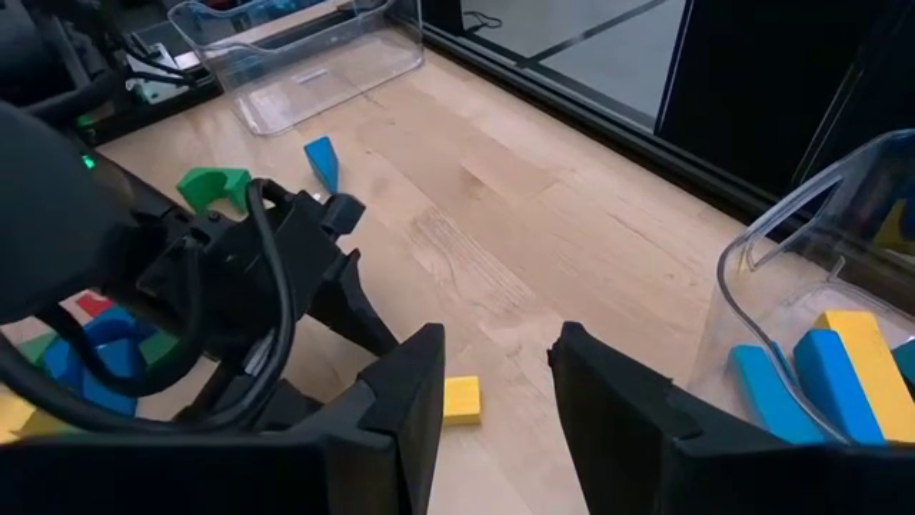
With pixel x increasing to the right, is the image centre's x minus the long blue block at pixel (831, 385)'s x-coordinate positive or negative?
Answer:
Negative.
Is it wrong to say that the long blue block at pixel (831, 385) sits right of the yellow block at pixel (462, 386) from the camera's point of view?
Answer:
No.
